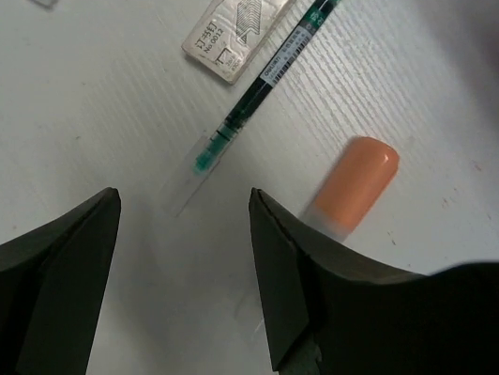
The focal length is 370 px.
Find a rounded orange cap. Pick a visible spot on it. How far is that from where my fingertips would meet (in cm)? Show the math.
Where the fingertips would meet: at (183, 197), depth: about 14.9 cm
Rounded orange cap: at (366, 167), depth: about 16.5 cm
Forward = object depth - fingertip depth = 16.5 - 14.9 = 1.6 cm
Right of the fingertips: about 8.2 cm
Down from the fingertips: about -1.2 cm
Distance = sqrt(forward^2 + right^2 + down^2) = sqrt(1.6^2 + 8.2^2 + (-1.2)^2) = 8.4 cm
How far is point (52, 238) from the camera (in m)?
0.092
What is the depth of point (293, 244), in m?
0.089
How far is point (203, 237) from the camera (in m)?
0.199
